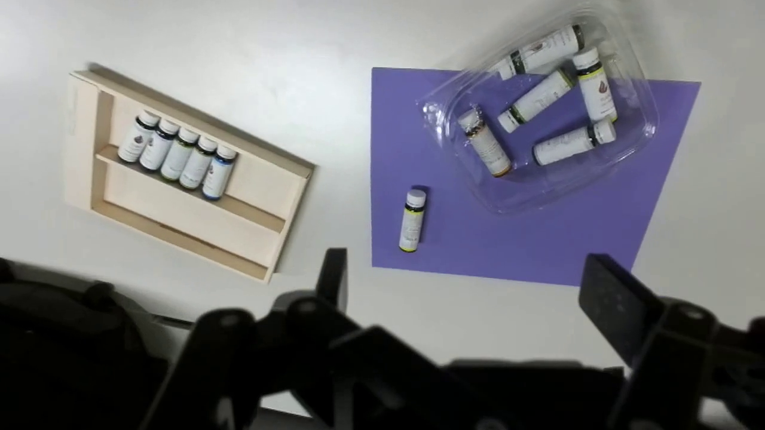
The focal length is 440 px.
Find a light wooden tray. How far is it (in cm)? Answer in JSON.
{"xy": [181, 209], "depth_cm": 58.5}
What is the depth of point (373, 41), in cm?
45.3
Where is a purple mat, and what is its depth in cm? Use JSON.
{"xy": [508, 251], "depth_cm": 55.6}
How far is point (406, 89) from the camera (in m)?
0.472
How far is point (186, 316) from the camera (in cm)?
68.8
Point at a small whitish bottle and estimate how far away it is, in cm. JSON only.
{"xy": [411, 221], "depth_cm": 52.3}
